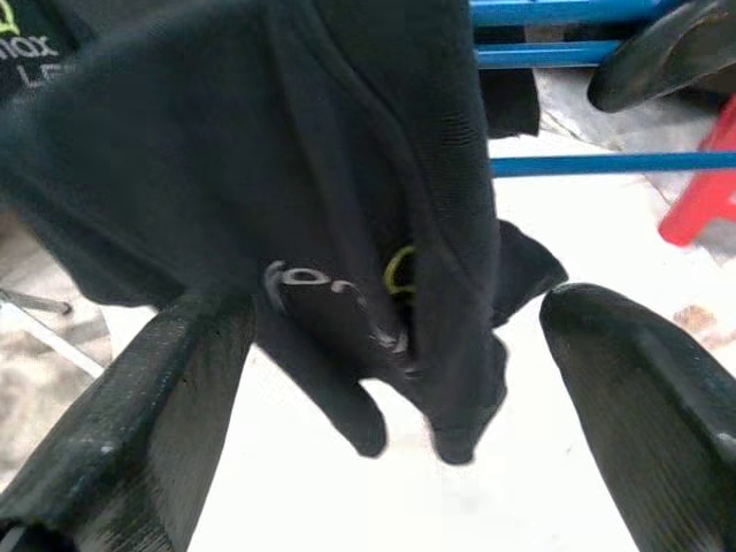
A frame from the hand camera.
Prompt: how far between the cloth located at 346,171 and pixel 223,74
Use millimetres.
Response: About 39 millimetres apart.

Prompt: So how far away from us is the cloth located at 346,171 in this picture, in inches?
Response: I'd estimate 4.9 inches.

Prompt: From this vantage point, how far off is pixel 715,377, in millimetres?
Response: I'd estimate 62 millimetres.

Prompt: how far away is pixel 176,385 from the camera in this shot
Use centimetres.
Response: It's about 6.3 centimetres away.

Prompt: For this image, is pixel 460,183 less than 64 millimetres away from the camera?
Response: nope

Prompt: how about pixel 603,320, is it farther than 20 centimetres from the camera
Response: nope

